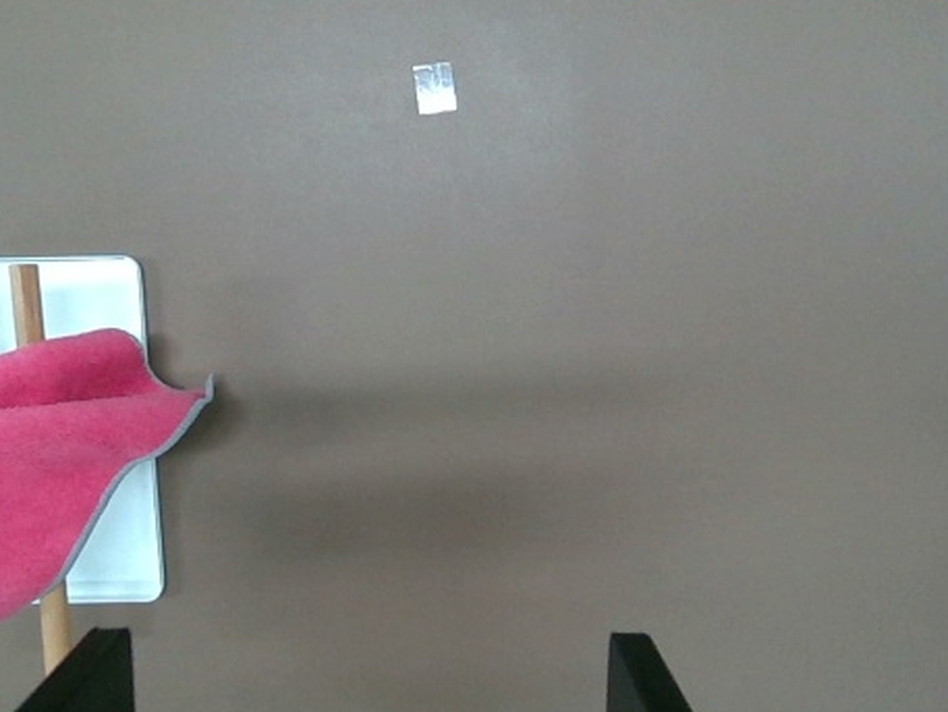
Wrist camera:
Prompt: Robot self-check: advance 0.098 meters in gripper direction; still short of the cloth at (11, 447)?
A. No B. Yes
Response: B. Yes

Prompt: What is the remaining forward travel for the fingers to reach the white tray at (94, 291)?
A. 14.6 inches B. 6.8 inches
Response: A. 14.6 inches

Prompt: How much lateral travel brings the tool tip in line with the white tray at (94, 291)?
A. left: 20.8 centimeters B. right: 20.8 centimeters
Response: A. left: 20.8 centimeters

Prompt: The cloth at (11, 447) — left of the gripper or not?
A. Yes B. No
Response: A. Yes

